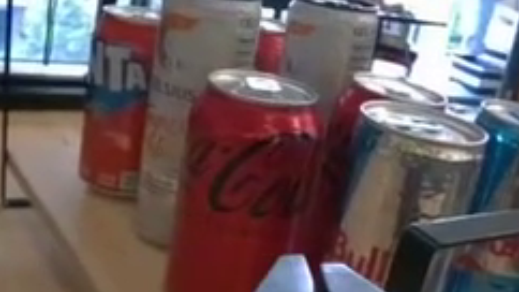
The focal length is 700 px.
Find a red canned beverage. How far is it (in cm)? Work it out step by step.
Position in the image: (129, 24)
Endpoints: (105, 192), (129, 6)
Size in pixels = √((129 - 105)² + (192 - 6)²) = 188 px
Real size ≈ 12.3 cm
Distance from the camera = focal length × real size / size in pixels = 700 × 12.3 / 188 = 45.8 cm
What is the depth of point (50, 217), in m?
0.444
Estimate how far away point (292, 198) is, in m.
0.331
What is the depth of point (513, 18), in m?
5.227
